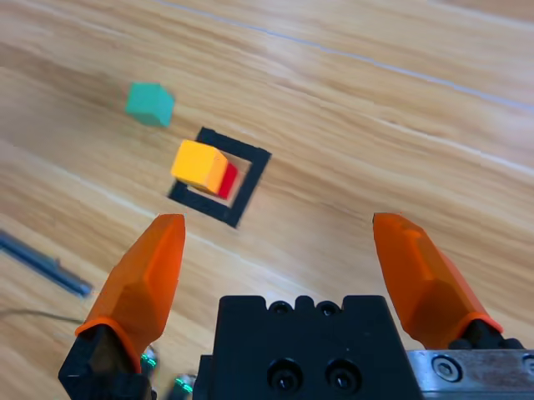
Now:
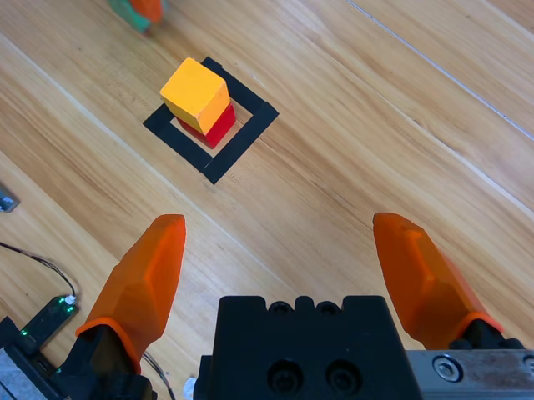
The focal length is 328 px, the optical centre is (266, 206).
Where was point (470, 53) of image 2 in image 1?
[422, 48]
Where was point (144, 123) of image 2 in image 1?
[168, 196]
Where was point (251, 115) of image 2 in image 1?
[250, 162]
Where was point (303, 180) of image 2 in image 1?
[309, 203]
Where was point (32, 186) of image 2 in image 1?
[98, 272]
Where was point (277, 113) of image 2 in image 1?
[270, 154]
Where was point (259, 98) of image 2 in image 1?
[253, 147]
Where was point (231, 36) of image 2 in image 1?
[217, 104]
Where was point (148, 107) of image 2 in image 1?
[168, 182]
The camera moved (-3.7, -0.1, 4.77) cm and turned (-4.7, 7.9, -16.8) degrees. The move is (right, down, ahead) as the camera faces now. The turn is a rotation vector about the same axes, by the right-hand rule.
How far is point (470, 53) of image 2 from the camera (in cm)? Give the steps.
Match in image 1: (422, 48)
Lens distortion: small
With the camera's turn undone = (422, 48) rotated by (4.7, -7.9, 16.8) degrees = (416, 70)
Disparity in x = 416 − 470 = -54 px
Pixels from centre = 416 − 266 = 150 px
Depth = (focal length × move right − pixels from centre × move ahead) ÷ disparity = (328 × (-3.7) − 150 × 4.77) ÷ (-54) = (-1213.6 − 715.5) ÷ (-54) = -1929.1 ÷ (-54) = 35.7 cm
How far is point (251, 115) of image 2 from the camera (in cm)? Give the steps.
Match in image 1: (250, 162)
Lens distortion: small
With the camera's turn undone = (250, 162) rotated by (4.7, -7.9, 16.8) degrees = (222, 124)
Disparity in x = 222 − 251 = -29 px
Pixels from centre = 222 − 266 = -44 px
Depth = (focal length × move right − pixels from centre × move ahead) ÷ disparity = (328 × (-3.7) − (-44) × 4.77) ÷ (-29) = (-1213.6 − (-209.88)) ÷ (-29) = -1003.72 ÷ (-29) = 34.6 cm
